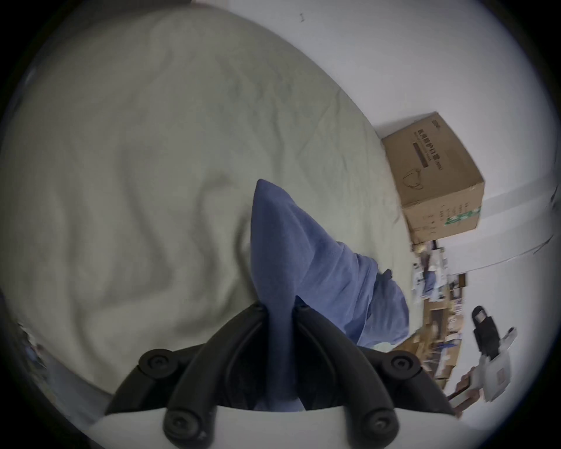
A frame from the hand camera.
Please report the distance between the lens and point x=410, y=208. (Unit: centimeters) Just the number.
65.9
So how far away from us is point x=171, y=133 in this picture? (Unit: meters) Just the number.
0.139
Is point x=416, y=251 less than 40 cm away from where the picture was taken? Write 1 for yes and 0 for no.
0
